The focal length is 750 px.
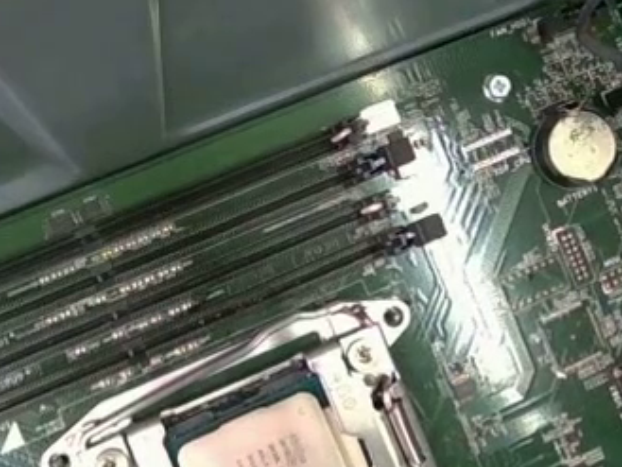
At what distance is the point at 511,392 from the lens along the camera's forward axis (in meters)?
0.21

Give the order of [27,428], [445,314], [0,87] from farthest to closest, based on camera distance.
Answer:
[445,314] → [27,428] → [0,87]

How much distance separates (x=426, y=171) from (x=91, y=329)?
0.10m

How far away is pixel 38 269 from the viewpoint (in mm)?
185

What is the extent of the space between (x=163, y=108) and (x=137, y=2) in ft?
0.20

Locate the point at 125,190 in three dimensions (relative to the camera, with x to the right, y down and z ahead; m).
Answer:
(-0.048, -0.011, 0.191)

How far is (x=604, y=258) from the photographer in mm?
216

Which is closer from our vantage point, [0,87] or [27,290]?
[0,87]

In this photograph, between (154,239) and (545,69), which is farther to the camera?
(545,69)

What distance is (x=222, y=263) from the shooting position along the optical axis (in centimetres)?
19.4

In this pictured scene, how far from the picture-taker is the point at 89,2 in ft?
0.28

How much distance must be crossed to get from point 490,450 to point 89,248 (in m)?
0.12

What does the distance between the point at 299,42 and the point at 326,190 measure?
0.06 m

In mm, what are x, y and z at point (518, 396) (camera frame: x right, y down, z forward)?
(57, 45, 209)

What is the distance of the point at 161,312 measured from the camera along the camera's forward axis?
19.0 centimetres

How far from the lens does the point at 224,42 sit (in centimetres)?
12.4

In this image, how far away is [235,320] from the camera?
0.635ft

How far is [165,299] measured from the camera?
19.1 centimetres

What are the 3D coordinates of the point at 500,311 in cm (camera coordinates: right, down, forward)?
(5.1, 2.1, 20.9)

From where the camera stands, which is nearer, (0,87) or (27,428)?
(0,87)

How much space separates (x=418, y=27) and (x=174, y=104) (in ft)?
0.21

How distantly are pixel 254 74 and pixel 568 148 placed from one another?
0.315 feet

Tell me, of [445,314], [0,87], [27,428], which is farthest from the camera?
[445,314]
